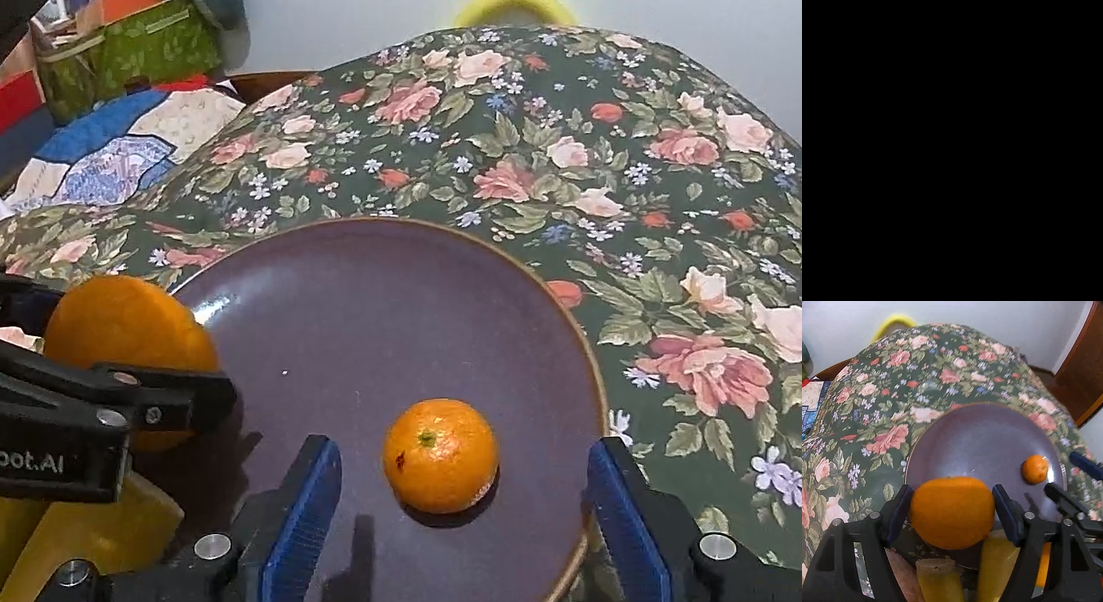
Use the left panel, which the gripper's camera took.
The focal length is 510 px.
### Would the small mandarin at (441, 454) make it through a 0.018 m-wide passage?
nope

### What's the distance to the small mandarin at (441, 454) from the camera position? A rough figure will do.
0.13 m

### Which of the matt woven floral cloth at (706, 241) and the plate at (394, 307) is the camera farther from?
the matt woven floral cloth

